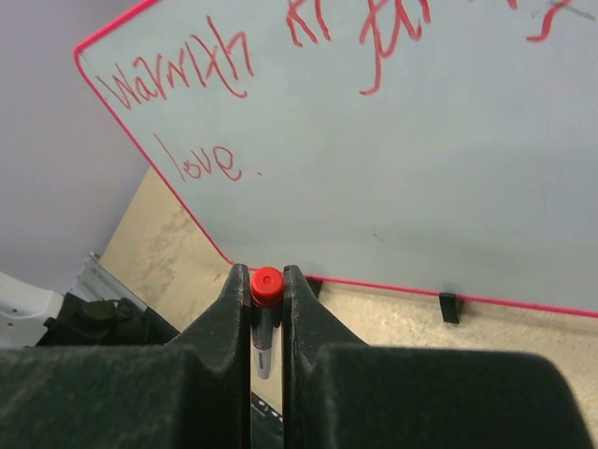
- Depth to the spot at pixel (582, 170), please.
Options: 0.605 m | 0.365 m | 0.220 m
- 0.220 m
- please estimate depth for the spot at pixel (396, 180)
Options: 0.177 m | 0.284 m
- 0.284 m
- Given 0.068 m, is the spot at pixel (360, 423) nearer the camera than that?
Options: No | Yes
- Yes
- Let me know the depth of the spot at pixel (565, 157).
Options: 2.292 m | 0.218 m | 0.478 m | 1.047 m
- 0.218 m
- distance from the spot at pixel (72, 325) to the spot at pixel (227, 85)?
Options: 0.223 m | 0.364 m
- 0.364 m
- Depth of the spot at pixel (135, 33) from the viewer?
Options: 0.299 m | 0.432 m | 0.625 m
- 0.299 m
